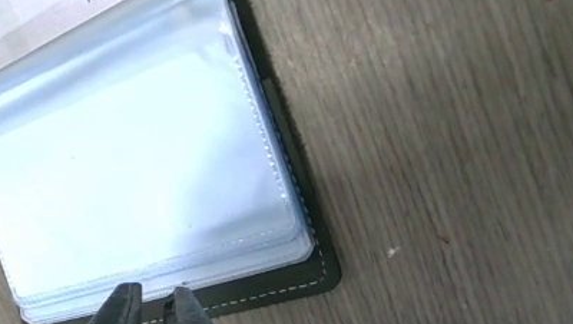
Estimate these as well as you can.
(1) What's the depth to the spot at pixel (212, 187)?
Solution: Roughly 16.3 centimetres from the viewpoint.
(2) Depth reading at the spot at pixel (357, 126)?
Solution: It's 16.2 centimetres away.
(3) Tell me the distance from the viewpoint to the spot at pixel (186, 283).
Solution: Depth: 17.0 centimetres.
(4) Estimate how far from the lens the spot at pixel (231, 12) is.
Solution: Around 15.6 centimetres.
(5) Can you tell how far the spot at pixel (503, 20) is from the camera?
Solution: Somewhere near 15.1 centimetres.
(6) please estimate depth for the spot at pixel (444, 78)
Solution: It's roughly 15.5 centimetres from the lens.
(7) Depth of the spot at pixel (367, 293) from the viewer?
Solution: 17.0 centimetres or so.
